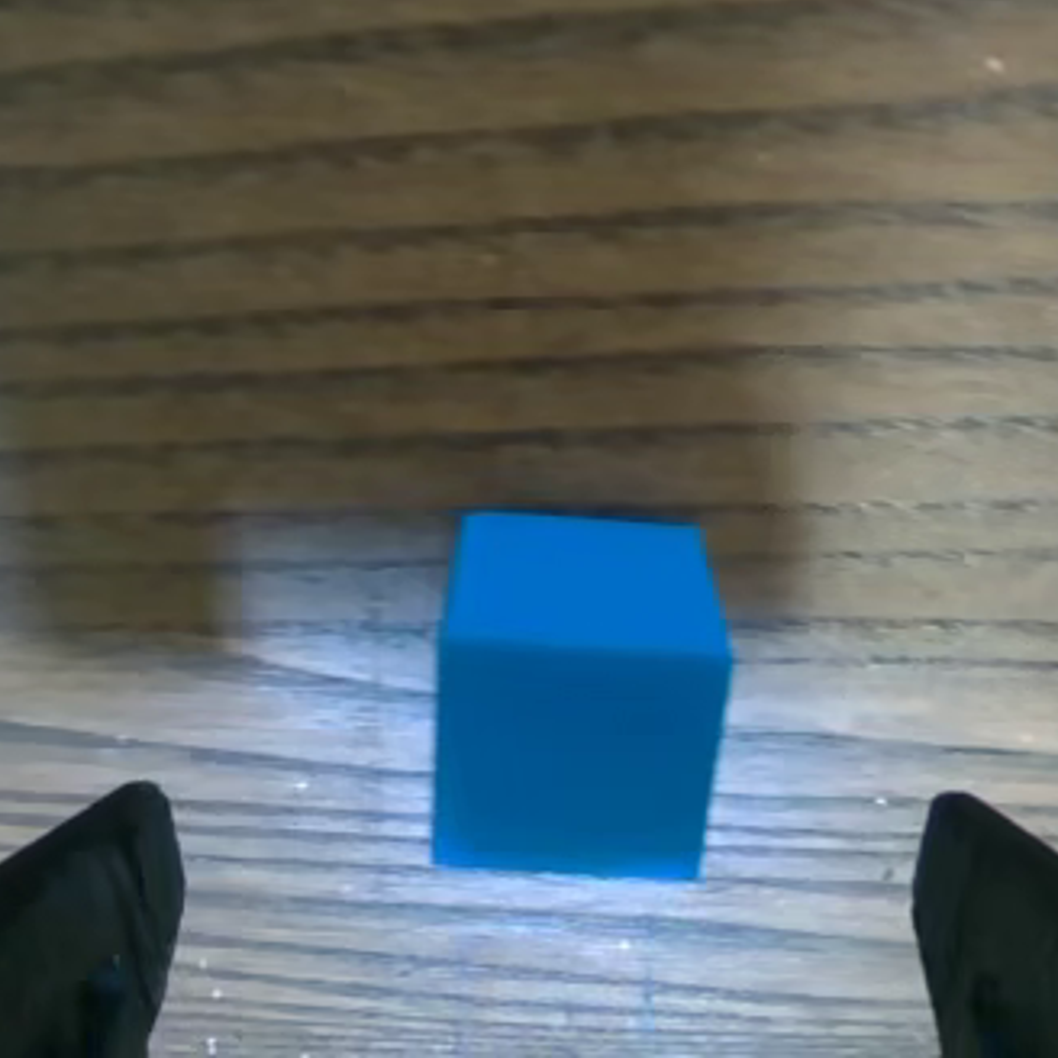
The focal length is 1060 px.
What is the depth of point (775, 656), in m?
0.12
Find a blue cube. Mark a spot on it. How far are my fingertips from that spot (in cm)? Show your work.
Where the fingertips would meet: at (549, 813), depth ~ 9.9 cm
Blue cube: at (578, 740), depth ~ 9.3 cm
Ahead = object depth - fingertip depth = 9.3 - 9.9 = -0.6 cm
Right of the fingertips ~ 0.3 cm
Down from the fingertips ~ -0.8 cm
Straight-line distance = sqrt(ahead**2 + right**2 + down**2) = sqrt((-0.6)**2 + 0.3**2 + (-0.8)**2) = 1.0 cm
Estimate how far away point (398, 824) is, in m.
0.13
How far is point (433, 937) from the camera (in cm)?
13.7
